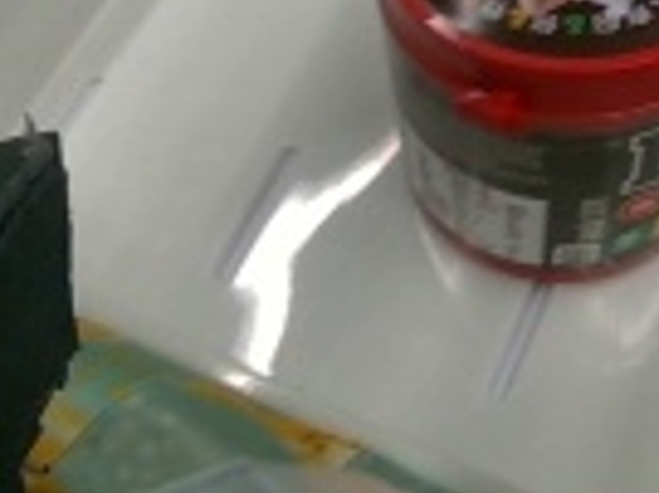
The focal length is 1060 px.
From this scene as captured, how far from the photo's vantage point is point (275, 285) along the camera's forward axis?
23.3cm

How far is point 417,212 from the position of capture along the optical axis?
23.5 centimetres

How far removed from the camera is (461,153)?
0.18 metres

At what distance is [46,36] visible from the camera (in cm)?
25.8

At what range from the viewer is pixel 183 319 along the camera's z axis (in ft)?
0.77

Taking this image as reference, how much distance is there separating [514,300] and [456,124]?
0.195 feet

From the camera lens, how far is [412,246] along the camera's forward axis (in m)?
0.23

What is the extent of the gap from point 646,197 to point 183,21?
13.4 centimetres

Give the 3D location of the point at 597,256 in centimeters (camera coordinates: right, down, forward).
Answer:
(5.1, 0.2, 20.4)

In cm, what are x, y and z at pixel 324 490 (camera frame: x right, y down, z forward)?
(-0.1, 2.8, 12.5)

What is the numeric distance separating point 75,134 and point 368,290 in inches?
3.37

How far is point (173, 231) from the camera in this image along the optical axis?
0.797ft

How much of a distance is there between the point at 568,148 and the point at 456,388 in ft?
0.21

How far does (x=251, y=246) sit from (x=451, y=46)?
9.2cm

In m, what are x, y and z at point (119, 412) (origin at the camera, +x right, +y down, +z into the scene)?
(-0.026, 0.020, 0.133)

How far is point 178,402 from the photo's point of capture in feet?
0.44

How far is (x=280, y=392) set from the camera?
0.21m
